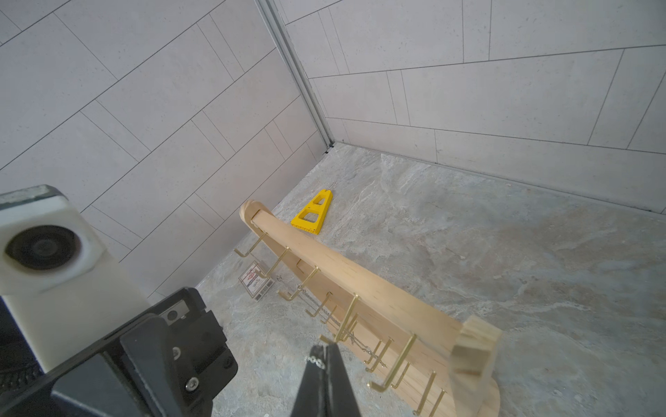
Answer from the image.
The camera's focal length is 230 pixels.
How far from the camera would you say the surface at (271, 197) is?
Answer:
Approx. 817 millimetres.
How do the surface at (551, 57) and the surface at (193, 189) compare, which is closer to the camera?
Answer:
The surface at (551, 57).
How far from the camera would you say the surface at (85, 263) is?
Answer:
Approx. 135 millimetres.
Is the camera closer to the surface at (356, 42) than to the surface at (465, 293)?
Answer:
Nope.
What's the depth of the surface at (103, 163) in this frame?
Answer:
Approx. 547 millimetres.
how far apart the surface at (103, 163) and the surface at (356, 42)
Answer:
Approx. 633 millimetres.
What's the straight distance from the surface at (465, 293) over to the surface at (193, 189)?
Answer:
Approx. 697 millimetres.
